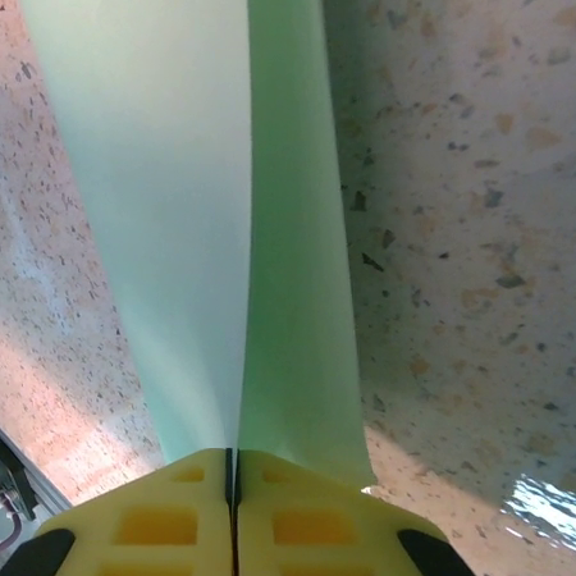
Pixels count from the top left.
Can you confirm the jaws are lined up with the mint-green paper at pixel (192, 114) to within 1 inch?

No

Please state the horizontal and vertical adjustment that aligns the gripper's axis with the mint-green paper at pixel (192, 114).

Left by 0.8 cm, up by 6.1 cm

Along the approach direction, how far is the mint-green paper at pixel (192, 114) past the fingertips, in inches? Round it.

Roughly 1 inch

